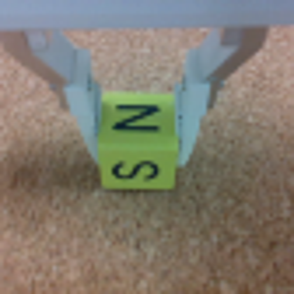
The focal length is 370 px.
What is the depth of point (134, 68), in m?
0.244
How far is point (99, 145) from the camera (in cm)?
16.6
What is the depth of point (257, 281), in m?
0.162
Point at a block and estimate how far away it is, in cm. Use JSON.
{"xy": [138, 141], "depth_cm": 16.6}
